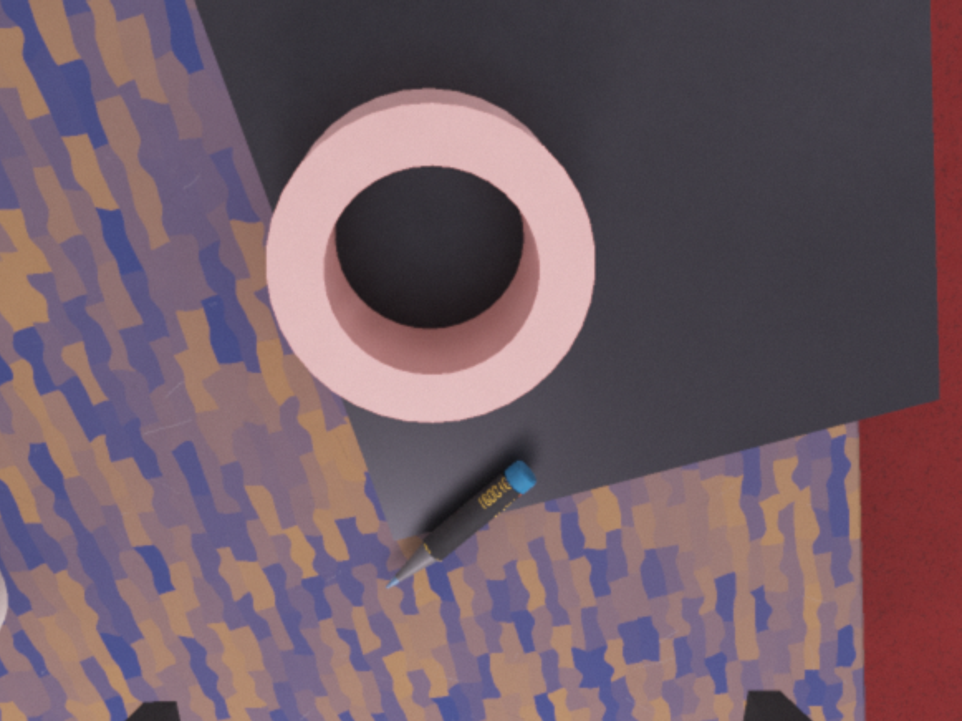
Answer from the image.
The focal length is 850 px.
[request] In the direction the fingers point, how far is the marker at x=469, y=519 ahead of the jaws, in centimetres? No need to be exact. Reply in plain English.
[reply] Still 24 cm.
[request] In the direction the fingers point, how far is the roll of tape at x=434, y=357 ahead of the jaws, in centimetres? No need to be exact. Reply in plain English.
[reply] Still 22 cm.
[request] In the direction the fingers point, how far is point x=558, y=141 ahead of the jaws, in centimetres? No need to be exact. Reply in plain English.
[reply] Still 25 cm.
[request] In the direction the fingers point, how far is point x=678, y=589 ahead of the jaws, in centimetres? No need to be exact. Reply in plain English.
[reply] Still 26 cm.
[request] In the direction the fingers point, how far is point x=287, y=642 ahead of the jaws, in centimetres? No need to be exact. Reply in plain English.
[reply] Still 25 cm.
